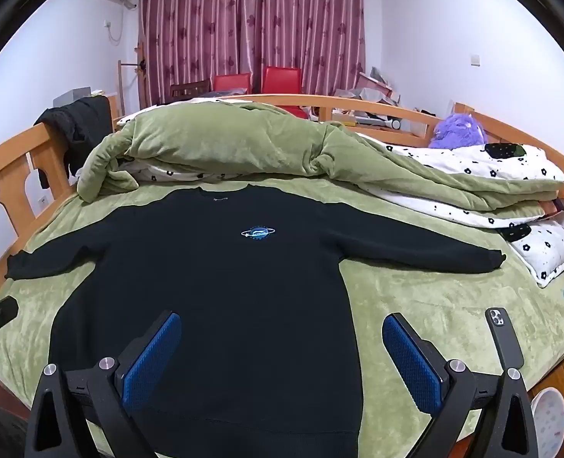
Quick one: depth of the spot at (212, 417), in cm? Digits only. 20.0
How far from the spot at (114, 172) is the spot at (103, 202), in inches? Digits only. 4.5
